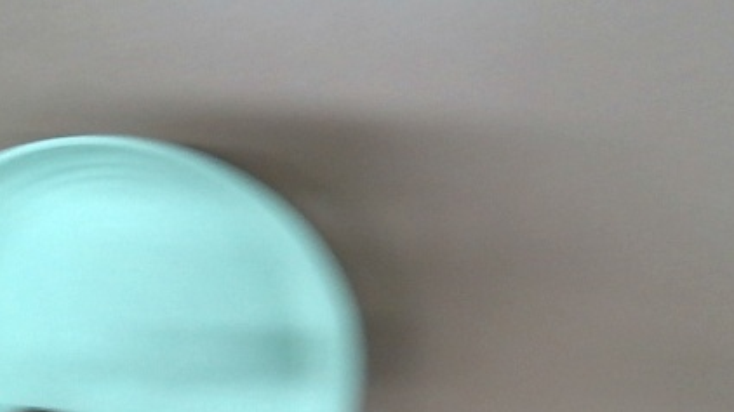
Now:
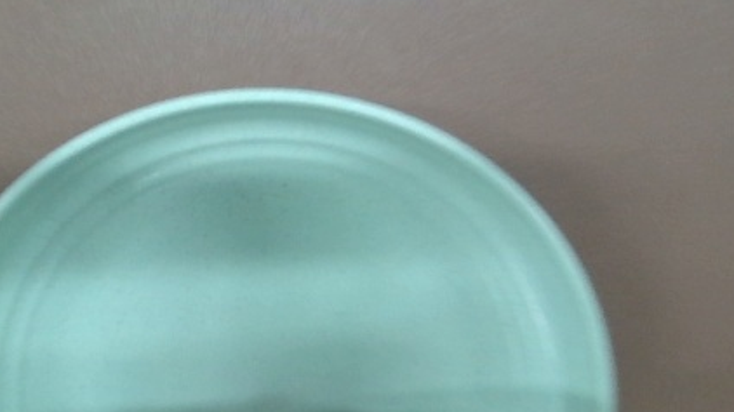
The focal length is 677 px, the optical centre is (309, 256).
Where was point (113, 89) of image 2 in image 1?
[35, 114]
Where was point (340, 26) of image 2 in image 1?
[195, 93]
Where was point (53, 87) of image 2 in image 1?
out of view
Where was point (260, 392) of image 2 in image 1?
[120, 335]
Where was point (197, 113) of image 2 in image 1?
[80, 147]
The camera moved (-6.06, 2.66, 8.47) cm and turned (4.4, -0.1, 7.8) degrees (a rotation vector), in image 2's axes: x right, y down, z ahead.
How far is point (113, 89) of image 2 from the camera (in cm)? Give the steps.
In image 1: (35, 114)
Lens distortion: small
Corrected for the turn = (35, 114) rotated by (-4.4, 0.1, -7.8) degrees = (26, 205)
Parallax in y = 205 − 89 = 116 px
Pixels from centre = 205 − 256 = -51 px
Depth = (focal length × move down − pixels from centre × move ahead) / parallax = (677 × 2.66 − (-51) × 8.47) / 116 = (1800.82 − (-431.97)) / 116 = 2232.79 / 116 = 19.2 cm
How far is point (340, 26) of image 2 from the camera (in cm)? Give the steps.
In image 1: (195, 93)
Lens distortion: small
Corrected for the turn = (195, 93) rotated by (-4.4, 0.1, -7.8) degrees = (181, 164)
Parallax in x = 181 − 340 = -159 px
Pixels from centre = 181 − 309 = -128 px
Depth = (focal length × move right − pixels from centre × move ahead) / parallax = (677 × (-6.06) − (-128) × 8.47) / (-159) = (-4102.62 − (-1084.16)) / (-159) = -3018.46 / (-159) = 19.0 cm
